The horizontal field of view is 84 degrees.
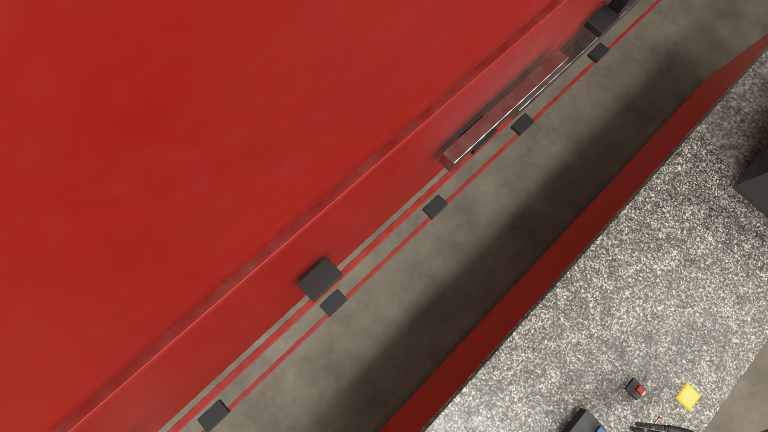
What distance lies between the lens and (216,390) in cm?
116.4

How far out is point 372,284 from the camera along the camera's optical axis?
267.9 centimetres

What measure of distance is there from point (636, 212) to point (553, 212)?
37.48 inches

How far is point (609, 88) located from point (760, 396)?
2221mm

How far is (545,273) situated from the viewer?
7.564ft

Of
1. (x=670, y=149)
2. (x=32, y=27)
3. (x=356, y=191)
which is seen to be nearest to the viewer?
(x=32, y=27)

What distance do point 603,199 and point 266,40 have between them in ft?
9.195

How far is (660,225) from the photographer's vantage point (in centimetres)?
192.7

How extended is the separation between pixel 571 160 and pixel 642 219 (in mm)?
1160

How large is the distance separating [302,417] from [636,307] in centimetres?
181.9

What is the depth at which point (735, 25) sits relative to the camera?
3.436m

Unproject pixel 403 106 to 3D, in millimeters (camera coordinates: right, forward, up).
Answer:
(26, 564, 144)

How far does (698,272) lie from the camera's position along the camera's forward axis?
1.877 m

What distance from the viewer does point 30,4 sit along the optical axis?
0.160 meters

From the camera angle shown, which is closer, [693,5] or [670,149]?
[670,149]

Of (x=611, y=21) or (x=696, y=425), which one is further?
(x=696, y=425)

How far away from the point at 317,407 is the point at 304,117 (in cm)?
241.2

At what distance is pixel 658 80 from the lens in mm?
3241

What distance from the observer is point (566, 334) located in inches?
69.52

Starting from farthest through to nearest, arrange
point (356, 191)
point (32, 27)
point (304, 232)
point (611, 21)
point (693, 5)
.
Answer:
point (693, 5), point (611, 21), point (356, 191), point (304, 232), point (32, 27)

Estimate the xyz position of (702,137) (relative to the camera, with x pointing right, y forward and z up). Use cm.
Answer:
(153.3, 206.9, 37.8)

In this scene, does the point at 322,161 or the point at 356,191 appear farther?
the point at 356,191

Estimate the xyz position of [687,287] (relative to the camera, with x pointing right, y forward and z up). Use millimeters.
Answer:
(1309, 1855, -308)
